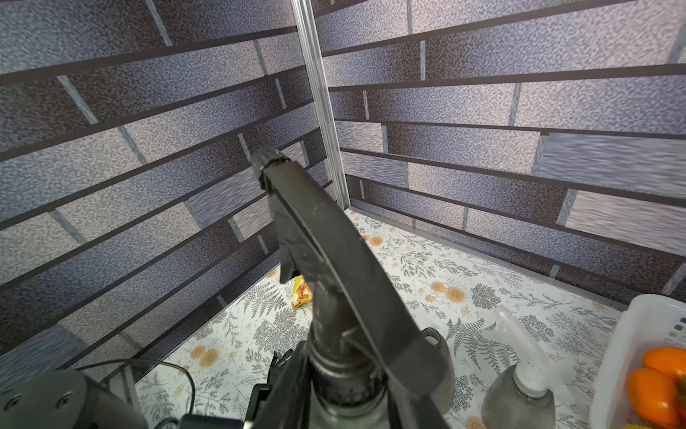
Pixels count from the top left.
Between pixel <626, 330> and the translucent white nozzle at pixel <515, 331>, the object deeper in the scene is pixel <626, 330>.
In the comparison between pixel <454, 105> and pixel <262, 203>, the closer to the camera is pixel <454, 105>.
Of the pair pixel <176, 258> and pixel <468, 24>, the one farther out is pixel <176, 258>.
The depth at pixel <568, 275> is 53 cm.
The estimated depth of pixel <63, 178> from the camera is 41 cm.
